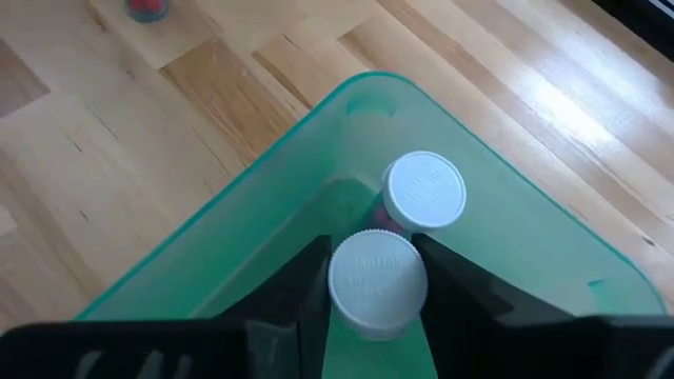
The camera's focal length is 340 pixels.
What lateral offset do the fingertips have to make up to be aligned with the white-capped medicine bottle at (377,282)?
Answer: left 2 mm
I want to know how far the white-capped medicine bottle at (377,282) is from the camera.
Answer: 87 mm
